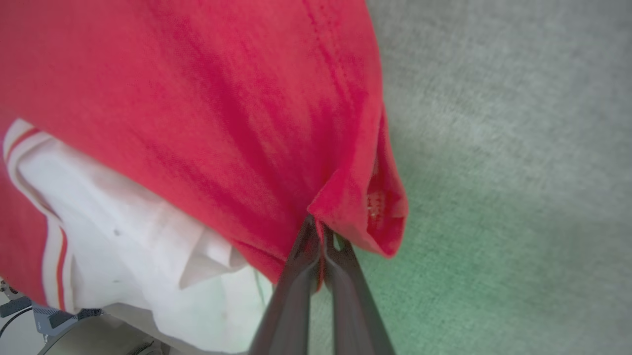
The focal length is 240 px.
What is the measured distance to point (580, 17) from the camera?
6.6 cm
